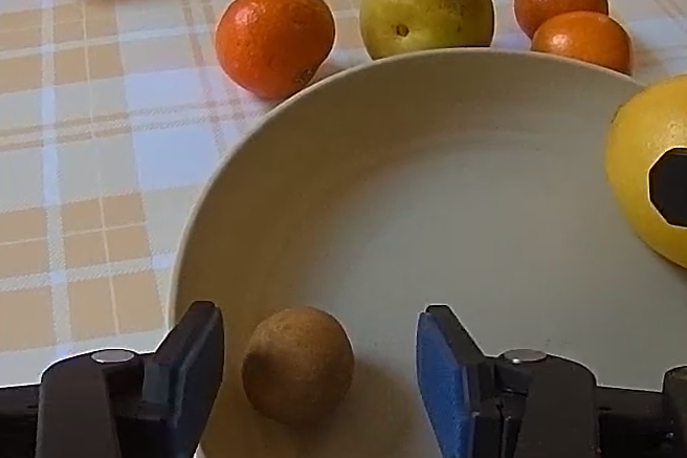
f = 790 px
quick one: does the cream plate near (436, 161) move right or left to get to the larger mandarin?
left

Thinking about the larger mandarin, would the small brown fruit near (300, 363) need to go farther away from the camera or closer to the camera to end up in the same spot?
farther

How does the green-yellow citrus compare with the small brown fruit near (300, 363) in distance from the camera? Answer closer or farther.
farther

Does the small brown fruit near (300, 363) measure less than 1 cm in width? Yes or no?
no

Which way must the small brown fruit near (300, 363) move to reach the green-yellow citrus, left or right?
right

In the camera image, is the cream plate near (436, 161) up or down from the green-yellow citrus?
down

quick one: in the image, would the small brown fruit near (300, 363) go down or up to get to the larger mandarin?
up

